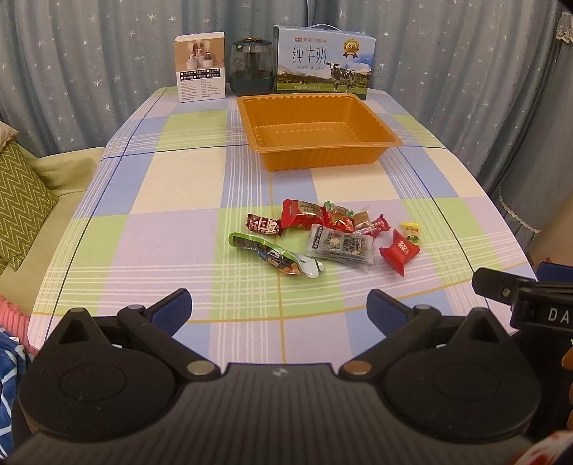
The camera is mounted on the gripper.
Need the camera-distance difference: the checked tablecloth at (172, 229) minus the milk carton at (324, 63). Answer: -0.271 m
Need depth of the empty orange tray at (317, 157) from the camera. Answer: 0.433 m
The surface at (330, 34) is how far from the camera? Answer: 0.561 m
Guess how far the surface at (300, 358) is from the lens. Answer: 0.247 m
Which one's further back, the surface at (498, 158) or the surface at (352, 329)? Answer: the surface at (498, 158)
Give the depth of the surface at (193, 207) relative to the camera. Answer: 0.383 m
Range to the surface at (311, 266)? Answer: 0.291 m
